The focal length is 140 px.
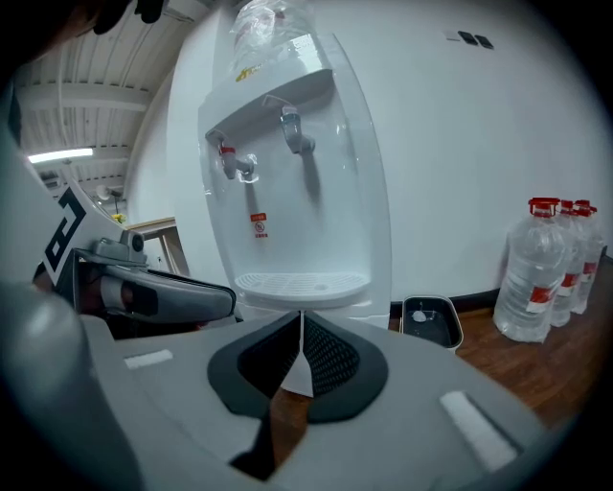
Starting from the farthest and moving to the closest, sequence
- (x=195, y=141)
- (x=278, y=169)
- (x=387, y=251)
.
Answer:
(x=195, y=141)
(x=278, y=169)
(x=387, y=251)

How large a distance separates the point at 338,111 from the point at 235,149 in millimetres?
185

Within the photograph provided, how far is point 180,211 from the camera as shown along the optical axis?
2.061 feet

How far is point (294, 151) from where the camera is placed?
0.151 m

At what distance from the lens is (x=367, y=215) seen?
15.5 centimetres

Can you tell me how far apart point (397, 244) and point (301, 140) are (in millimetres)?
457

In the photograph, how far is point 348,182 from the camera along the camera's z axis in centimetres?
17.1

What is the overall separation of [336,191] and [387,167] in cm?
35.6

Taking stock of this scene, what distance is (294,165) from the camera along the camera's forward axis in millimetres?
196

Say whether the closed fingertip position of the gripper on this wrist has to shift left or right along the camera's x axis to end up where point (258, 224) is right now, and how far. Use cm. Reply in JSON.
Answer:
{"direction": "left", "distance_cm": 7.7}

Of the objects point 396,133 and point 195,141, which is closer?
point 396,133

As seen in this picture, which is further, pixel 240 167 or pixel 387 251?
pixel 240 167

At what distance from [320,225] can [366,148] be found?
0.115 m

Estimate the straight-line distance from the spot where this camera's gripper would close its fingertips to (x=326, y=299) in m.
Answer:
0.076

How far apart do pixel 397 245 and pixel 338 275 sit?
365 mm

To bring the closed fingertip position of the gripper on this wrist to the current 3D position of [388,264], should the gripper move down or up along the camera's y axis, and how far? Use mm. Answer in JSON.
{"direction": "up", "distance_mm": 25}

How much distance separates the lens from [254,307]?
0.253 meters

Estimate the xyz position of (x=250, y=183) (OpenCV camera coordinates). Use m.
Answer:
(-0.096, -0.098, 0.228)

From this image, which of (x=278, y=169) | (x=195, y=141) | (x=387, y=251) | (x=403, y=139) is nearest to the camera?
(x=387, y=251)

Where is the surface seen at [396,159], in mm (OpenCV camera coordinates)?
(292, -266, 391)

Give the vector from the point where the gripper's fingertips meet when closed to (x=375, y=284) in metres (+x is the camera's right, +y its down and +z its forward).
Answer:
(0.096, 0.002, 0.064)

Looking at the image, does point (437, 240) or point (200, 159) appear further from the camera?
point (437, 240)

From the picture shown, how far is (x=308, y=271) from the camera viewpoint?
0.228 meters

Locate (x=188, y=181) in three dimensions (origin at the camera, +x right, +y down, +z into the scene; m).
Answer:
(-0.562, -0.283, 0.544)

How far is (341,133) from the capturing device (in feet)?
0.509

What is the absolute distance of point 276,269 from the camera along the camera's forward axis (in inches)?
9.88

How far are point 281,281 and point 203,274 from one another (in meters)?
0.680
